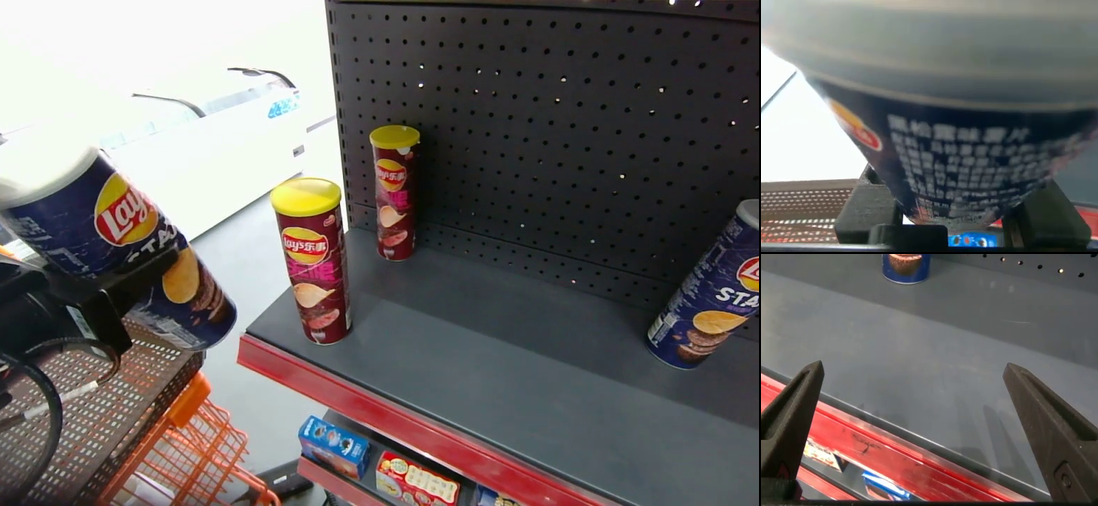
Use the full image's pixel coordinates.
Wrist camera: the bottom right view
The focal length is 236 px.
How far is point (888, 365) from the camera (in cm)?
20.4
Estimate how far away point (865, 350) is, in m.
0.21
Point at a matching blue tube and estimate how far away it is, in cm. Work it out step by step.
Location: (906, 264)
Edges: (882, 265), (929, 265)
Size in the image = 929 - 882 = 47 px
True size ~ 6.0 cm
Depth = focal length * true size / size in the image = 236 * 6.0 / 47 = 30.1 cm
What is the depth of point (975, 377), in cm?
19.2
